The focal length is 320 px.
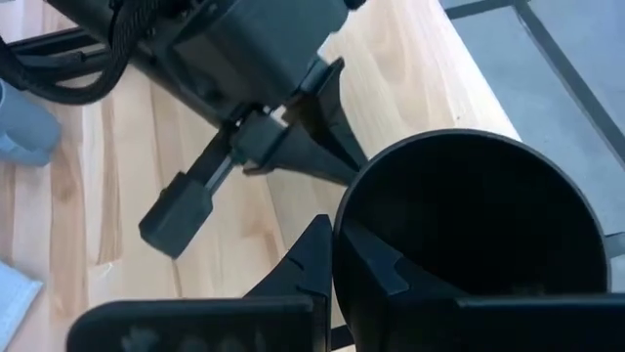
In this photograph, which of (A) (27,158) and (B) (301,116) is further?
(A) (27,158)

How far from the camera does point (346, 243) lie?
8.9 centimetres

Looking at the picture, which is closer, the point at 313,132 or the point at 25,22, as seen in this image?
the point at 313,132

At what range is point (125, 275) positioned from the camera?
0.361 m

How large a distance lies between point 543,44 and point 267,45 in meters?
1.865

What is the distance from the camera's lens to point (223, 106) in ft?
0.464

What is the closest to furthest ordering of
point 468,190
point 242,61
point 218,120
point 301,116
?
point 242,61
point 468,190
point 218,120
point 301,116

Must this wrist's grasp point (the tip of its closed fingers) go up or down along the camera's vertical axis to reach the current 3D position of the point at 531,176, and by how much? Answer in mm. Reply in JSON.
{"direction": "up", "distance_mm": 18}

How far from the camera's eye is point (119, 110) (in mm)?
437

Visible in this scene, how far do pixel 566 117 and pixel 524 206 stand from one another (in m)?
1.622

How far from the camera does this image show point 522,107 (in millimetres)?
1373

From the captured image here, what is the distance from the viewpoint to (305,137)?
6.33 inches

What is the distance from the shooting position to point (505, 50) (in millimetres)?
1480

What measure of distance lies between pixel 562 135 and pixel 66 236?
5.457 feet

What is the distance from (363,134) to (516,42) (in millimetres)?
1667

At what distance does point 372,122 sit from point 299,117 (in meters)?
0.084

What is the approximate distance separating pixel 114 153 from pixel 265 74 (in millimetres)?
392

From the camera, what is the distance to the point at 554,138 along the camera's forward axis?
1320 millimetres

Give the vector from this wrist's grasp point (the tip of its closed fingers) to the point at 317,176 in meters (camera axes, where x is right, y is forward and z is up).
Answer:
(-0.007, 0.069, 0.017)

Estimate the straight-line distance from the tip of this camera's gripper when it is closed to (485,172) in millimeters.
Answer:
59

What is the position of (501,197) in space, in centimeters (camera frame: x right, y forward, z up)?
(7.3, 12.0, -0.9)

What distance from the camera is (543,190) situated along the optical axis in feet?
0.354

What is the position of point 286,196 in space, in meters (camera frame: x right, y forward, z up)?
(-0.029, 0.388, -0.026)

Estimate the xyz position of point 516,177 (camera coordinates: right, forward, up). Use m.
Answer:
(0.073, 0.112, -0.001)

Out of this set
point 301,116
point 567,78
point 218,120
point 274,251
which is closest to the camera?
point 218,120

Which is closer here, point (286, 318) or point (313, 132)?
point (286, 318)

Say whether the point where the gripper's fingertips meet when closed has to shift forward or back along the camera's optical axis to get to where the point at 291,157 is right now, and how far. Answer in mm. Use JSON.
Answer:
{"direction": "forward", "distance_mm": 50}
